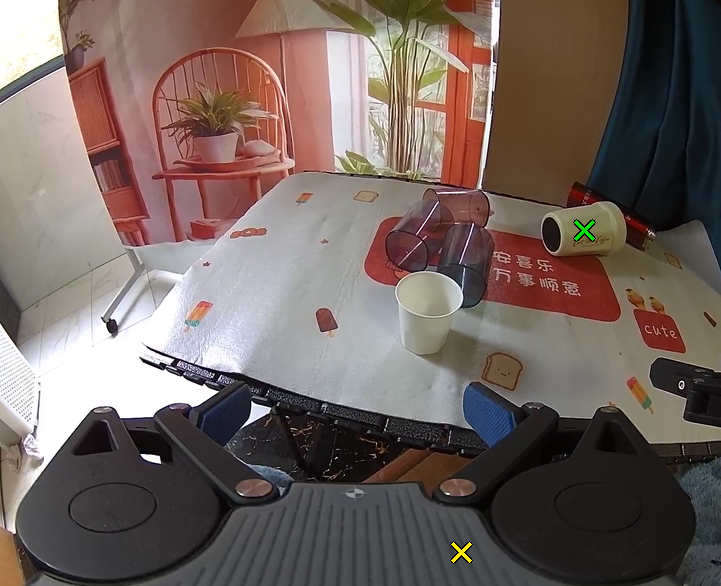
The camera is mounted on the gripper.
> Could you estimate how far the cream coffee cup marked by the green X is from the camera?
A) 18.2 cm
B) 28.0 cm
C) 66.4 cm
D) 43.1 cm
D)
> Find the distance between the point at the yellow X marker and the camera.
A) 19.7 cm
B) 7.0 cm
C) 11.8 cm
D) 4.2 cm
D)
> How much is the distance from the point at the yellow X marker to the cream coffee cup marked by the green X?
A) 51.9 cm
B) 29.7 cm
A)
